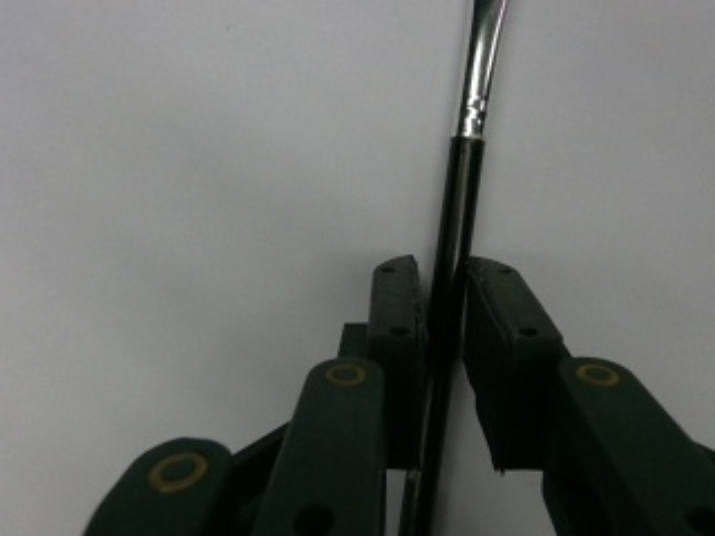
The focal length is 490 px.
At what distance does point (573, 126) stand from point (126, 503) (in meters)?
0.106

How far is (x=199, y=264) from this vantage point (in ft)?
0.372

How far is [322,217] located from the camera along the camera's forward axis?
0.363 ft

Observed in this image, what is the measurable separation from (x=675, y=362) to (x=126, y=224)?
0.425 feet

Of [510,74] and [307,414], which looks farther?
[510,74]

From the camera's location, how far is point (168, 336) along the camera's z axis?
4.51 inches

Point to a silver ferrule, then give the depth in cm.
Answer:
[481, 77], 10.6 cm

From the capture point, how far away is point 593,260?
0.106m

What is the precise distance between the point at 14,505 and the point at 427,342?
104mm

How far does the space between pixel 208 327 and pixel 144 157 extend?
0.134 feet

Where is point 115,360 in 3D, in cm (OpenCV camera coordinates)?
(-5.5, 2.1, 11.6)

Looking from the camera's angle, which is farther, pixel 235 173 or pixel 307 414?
pixel 235 173

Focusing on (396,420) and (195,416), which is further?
(195,416)

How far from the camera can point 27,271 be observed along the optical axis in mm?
116

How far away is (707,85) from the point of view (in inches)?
4.04

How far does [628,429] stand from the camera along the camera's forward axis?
0.053 metres

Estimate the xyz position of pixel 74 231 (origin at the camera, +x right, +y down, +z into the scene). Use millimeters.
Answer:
(-64, -8, 115)

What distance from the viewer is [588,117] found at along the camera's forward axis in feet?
0.345
